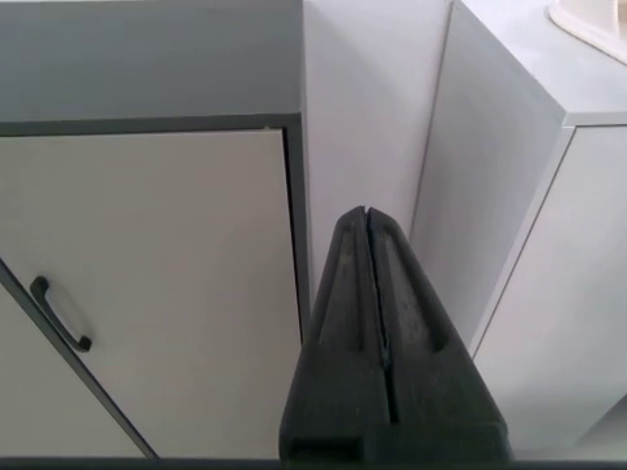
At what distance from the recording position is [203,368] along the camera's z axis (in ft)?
1.620

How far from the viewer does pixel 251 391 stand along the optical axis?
0.525 m

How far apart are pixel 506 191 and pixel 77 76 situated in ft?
1.207

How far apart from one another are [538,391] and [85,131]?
0.586m

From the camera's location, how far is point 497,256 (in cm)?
38.8

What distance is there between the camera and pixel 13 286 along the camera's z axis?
39.0 centimetres

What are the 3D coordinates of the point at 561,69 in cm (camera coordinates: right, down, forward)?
(19.7, -13.1, 32.7)

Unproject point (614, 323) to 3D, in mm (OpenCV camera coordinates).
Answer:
(328, 96, 441)

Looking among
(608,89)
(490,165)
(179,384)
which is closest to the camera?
(608,89)

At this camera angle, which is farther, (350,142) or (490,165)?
(350,142)

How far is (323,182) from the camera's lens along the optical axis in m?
0.652

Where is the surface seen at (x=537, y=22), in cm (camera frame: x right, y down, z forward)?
(22.2, -21.1, 40.9)

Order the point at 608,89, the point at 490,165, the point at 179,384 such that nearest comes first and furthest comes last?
the point at 608,89, the point at 490,165, the point at 179,384

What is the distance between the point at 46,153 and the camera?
12.23 inches

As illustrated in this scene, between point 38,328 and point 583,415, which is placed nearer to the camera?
point 38,328

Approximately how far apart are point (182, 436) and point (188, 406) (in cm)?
9.4

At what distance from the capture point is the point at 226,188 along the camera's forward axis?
33.7 cm

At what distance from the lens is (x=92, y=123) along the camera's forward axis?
297mm

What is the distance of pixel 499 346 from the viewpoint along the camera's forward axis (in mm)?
466

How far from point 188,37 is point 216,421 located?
0.472 m

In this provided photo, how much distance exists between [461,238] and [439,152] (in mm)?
138

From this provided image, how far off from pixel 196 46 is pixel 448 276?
1.245 ft
